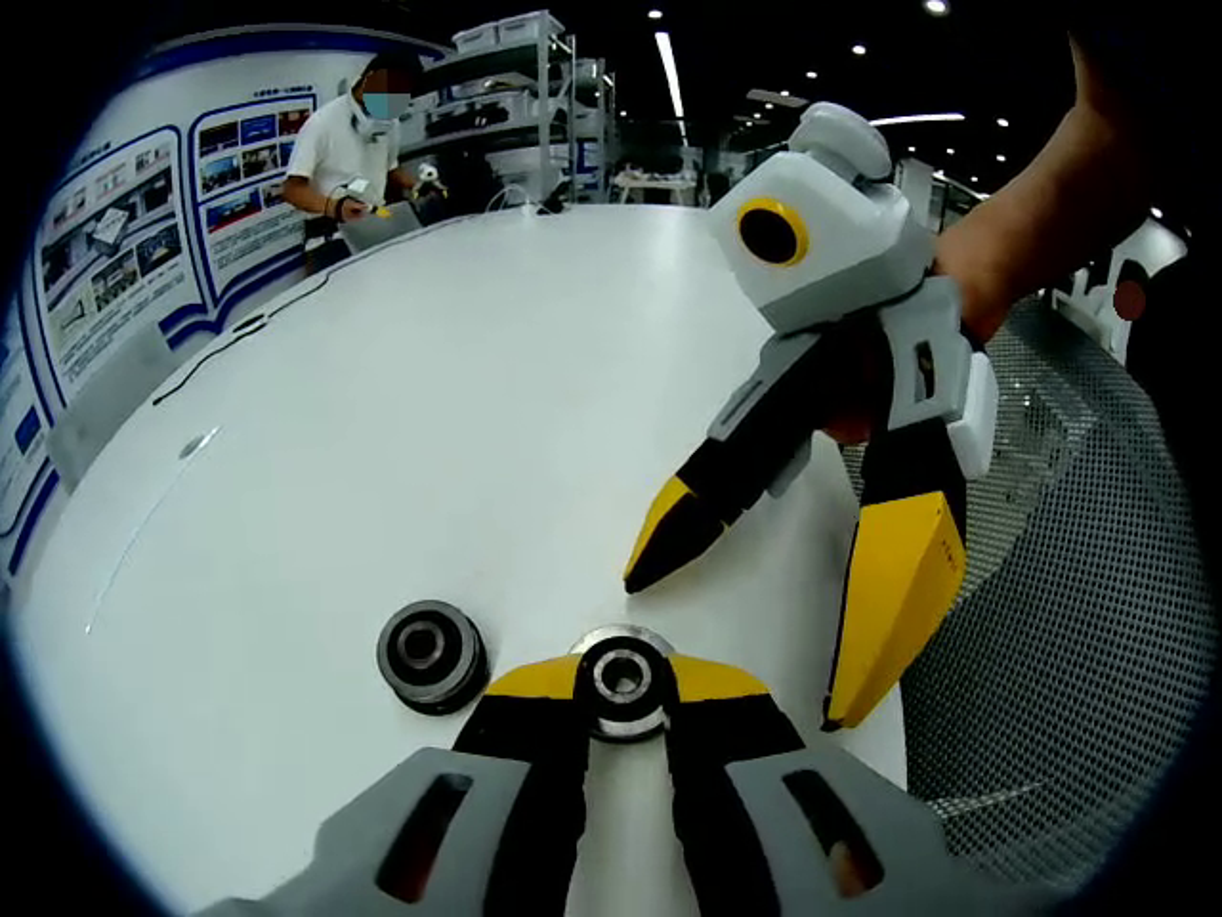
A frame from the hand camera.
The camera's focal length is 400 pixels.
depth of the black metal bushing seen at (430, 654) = 5 inches
